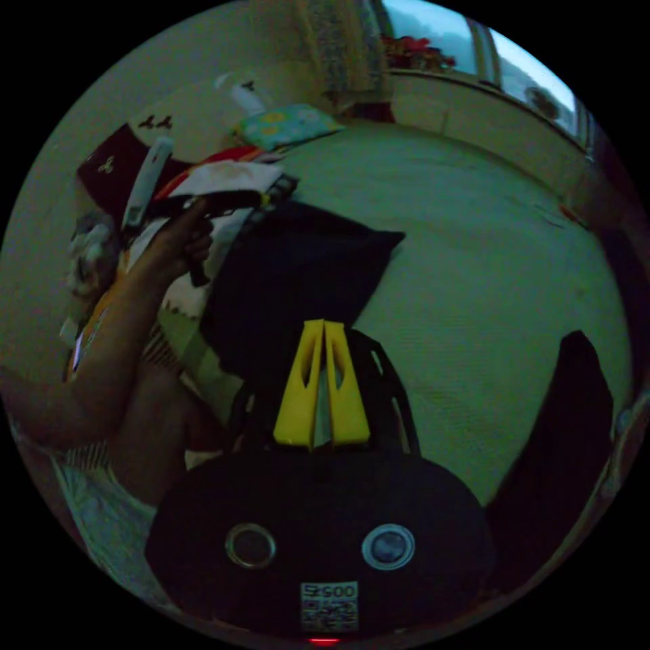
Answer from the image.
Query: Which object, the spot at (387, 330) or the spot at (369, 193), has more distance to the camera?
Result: spot at (369, 193)
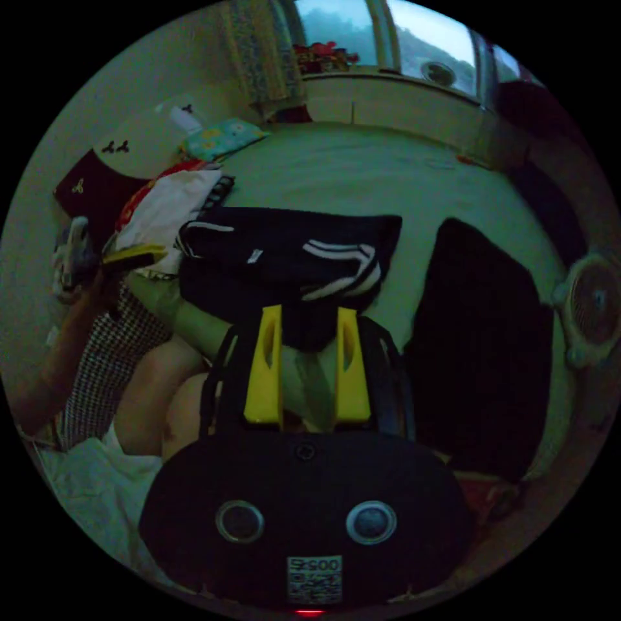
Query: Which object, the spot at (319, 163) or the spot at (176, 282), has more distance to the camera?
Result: spot at (319, 163)
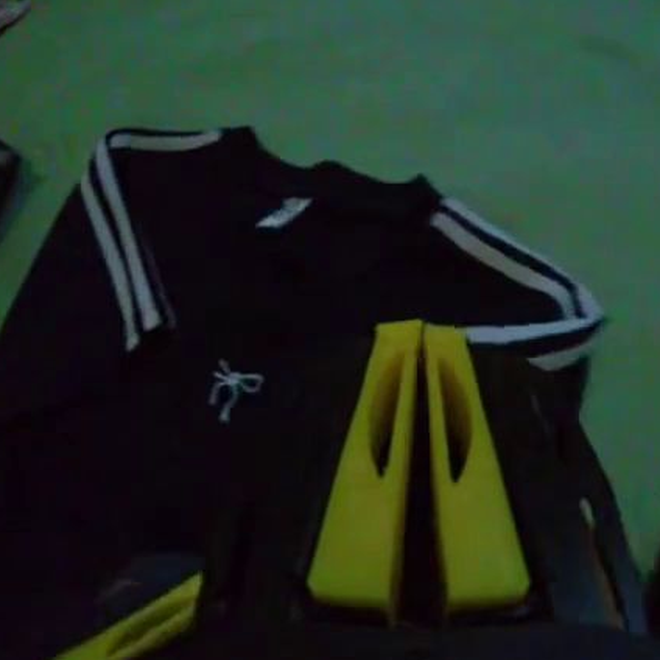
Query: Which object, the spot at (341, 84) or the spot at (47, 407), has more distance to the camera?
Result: spot at (341, 84)
